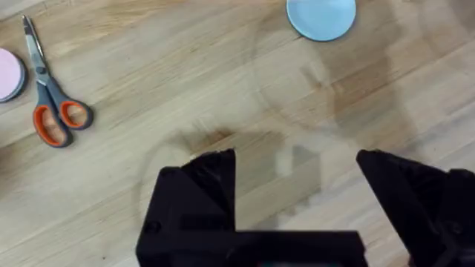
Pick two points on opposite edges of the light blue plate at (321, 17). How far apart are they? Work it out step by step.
True size ≈ 10.7 cm
Edge pixels: (289, 20), (353, 20)
Size in the image = 353 - 289 = 64 px
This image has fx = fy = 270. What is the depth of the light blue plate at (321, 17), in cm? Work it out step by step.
Distance = focal length * true size / size in the image = 270 * 10.7 / 64 = 45.1 cm
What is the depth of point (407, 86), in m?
0.45
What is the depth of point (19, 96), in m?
0.41
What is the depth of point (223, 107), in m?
0.42
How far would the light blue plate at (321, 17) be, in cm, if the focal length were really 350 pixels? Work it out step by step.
Distance = focal length * true size / size in the image = 350 * 10.7 / 64 = 58.5 cm
